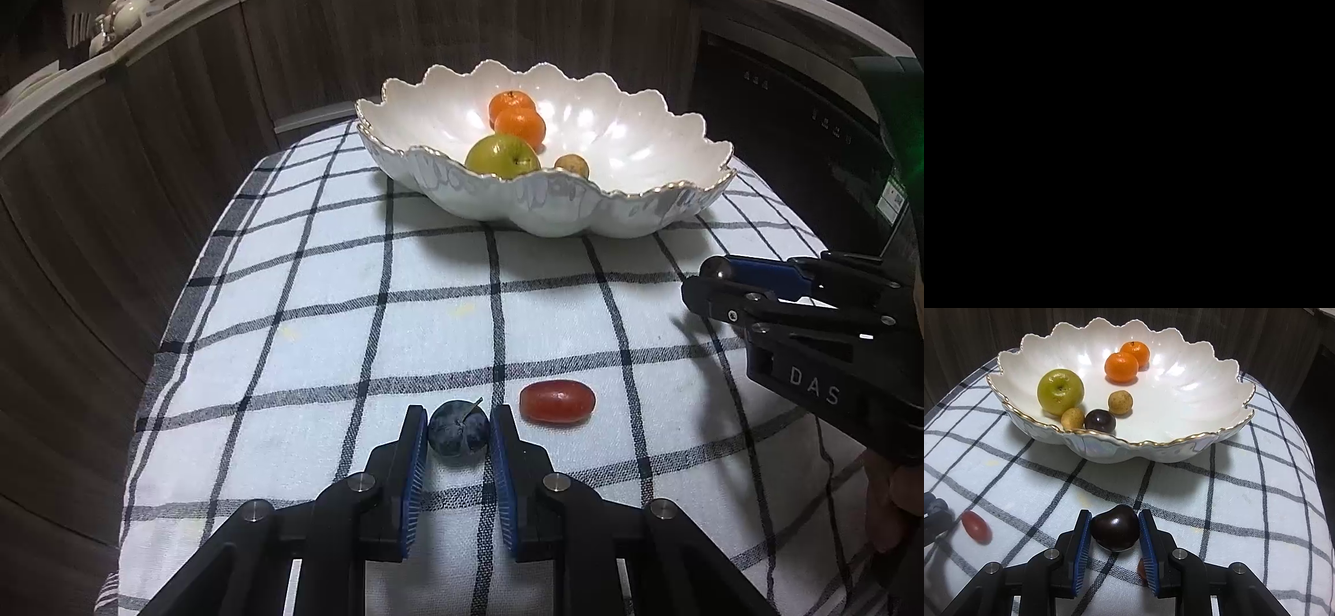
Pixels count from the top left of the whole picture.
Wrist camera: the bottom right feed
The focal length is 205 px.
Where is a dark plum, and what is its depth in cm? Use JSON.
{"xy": [1100, 421], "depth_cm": 17.3}
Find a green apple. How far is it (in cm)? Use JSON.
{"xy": [1060, 392], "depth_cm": 17.4}
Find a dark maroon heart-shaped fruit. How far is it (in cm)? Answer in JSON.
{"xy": [1115, 527], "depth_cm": 10.5}
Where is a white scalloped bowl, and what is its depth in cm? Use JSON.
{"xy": [1178, 444], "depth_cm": 11.1}
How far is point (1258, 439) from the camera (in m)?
0.206
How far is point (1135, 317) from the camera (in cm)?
56.6
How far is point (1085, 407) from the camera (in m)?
0.216
